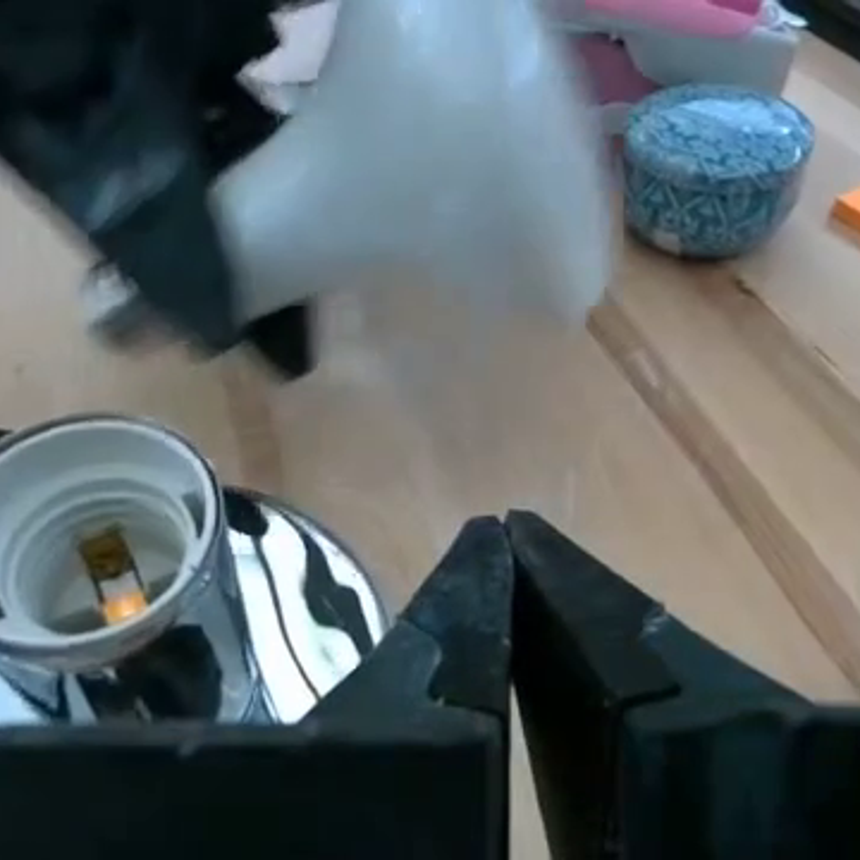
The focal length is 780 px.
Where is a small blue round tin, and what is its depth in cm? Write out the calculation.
Position in the image: (715, 139)
Opposite edges: (624, 172), (801, 172)
Span in the image = 801 - 624 = 177 px
Real span ~ 5.6 cm
Distance from the camera = focal length * real span / span in the image = 780 * 5.6 / 177 = 24.7 cm
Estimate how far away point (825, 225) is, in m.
0.277
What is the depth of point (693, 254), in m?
0.268
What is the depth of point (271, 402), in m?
0.243
